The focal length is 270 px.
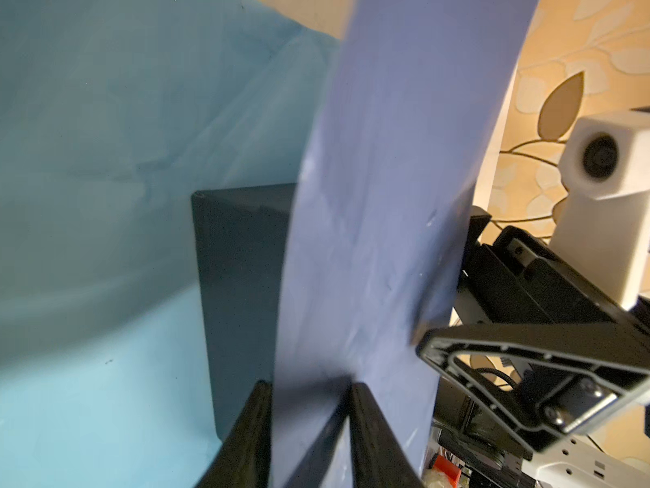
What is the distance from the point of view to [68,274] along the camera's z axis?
0.085 metres

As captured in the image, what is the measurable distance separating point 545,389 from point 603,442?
28.83 inches

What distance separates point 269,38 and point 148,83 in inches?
2.31

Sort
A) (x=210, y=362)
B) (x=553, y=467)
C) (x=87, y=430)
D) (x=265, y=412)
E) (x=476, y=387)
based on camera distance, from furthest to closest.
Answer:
1. (x=553, y=467)
2. (x=476, y=387)
3. (x=210, y=362)
4. (x=87, y=430)
5. (x=265, y=412)

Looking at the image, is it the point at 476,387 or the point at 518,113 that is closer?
the point at 476,387

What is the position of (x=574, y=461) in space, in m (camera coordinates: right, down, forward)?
(0.317, 0.260, 0.361)

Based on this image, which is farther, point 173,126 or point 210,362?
point 210,362

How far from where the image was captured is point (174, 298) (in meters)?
0.113

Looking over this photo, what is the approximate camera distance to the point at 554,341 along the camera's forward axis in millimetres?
134

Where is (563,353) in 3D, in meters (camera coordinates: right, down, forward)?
(0.110, 0.047, 0.131)

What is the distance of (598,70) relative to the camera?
19.69 inches

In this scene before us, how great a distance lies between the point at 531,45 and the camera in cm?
54.2

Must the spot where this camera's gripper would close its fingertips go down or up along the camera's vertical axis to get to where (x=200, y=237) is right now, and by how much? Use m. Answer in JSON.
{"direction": "up", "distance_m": 0.053}

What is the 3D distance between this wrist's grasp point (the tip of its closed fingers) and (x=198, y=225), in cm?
7.6

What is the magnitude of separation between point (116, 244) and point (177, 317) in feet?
0.127

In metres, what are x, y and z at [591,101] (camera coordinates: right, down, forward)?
(0.483, -0.243, 0.513)

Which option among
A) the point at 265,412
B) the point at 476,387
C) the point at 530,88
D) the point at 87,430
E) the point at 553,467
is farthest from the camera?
the point at 530,88

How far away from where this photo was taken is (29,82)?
0.070 metres

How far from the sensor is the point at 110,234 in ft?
0.300

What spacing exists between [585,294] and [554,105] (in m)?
0.563

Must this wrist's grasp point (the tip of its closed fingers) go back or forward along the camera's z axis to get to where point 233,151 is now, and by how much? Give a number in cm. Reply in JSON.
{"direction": "forward", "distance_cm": 2.5}

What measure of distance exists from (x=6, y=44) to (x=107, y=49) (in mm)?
22

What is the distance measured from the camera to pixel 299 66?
0.135 metres

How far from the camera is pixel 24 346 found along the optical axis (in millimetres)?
80

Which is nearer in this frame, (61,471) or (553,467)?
(61,471)

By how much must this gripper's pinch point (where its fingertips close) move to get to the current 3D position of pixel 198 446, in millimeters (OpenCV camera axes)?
(-61, 48, 45)

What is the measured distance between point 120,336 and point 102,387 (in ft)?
0.062
